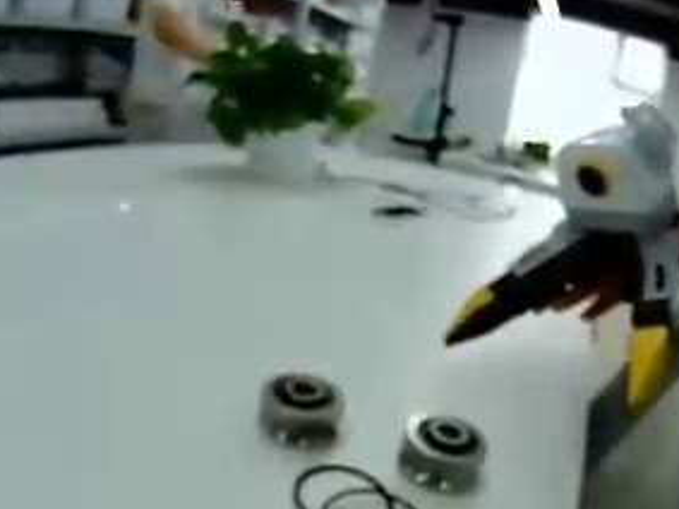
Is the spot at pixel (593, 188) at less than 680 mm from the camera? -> Yes.
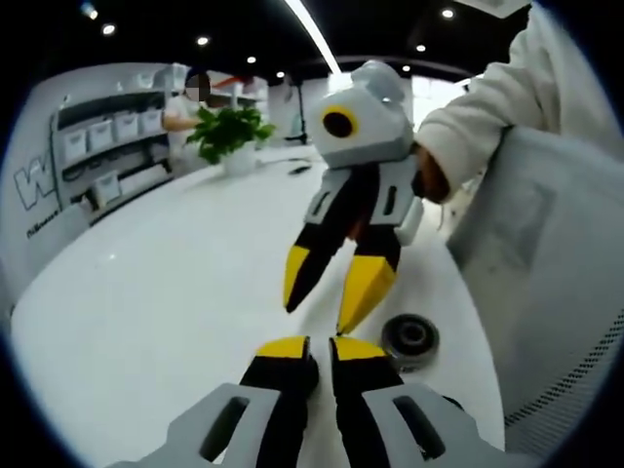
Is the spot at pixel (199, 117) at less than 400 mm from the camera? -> No.
